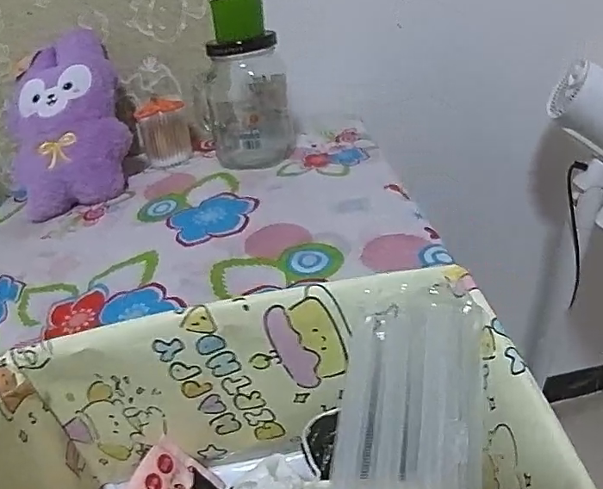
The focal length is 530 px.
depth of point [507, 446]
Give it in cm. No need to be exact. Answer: 15 centimetres
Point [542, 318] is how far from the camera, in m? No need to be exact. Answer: 0.94 metres
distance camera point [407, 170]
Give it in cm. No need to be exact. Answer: 76 centimetres
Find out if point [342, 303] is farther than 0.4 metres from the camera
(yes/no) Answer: No
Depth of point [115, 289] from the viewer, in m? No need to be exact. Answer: 0.41 metres
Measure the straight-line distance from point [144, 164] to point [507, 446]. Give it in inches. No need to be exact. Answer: 22 inches
